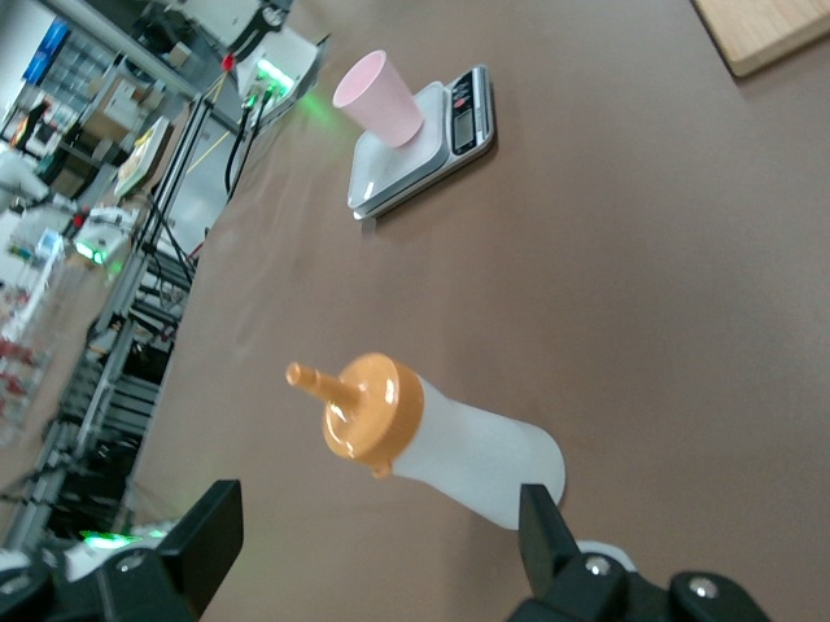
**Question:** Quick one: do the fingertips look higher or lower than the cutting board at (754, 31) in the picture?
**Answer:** lower

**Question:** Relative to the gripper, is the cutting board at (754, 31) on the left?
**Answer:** no

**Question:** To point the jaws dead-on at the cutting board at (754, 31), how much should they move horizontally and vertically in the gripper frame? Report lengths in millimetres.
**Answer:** right: 261; up: 242

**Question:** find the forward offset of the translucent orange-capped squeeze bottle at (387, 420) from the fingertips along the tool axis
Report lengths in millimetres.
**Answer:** 71

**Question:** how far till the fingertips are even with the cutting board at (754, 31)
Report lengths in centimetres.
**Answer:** 23.0

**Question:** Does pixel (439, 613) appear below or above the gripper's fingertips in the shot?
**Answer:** below

